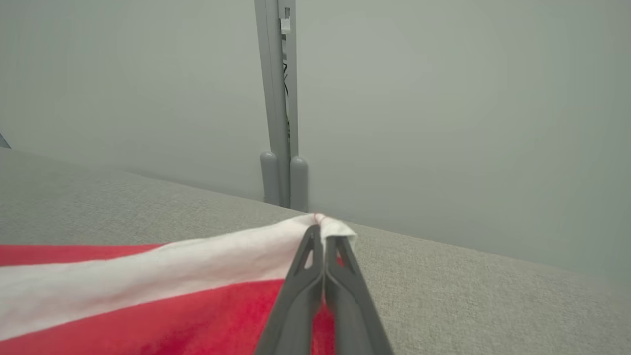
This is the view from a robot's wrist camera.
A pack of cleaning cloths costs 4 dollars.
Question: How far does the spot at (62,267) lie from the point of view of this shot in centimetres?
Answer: roughly 20.0 centimeters

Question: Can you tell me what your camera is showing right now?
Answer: My gripper is holding a piece of red and white fabric above a grey textured surface, with pale panels and a grey upright behind it.

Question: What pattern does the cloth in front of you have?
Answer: Wide stripes

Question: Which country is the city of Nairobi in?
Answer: Kenya

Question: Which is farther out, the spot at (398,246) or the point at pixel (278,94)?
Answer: the point at pixel (278,94)

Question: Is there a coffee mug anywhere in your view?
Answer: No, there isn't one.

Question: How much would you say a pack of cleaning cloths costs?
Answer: A pack of cleaning cloths costs 4 dollars.

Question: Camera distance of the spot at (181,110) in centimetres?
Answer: roughly 62.6 centimeters

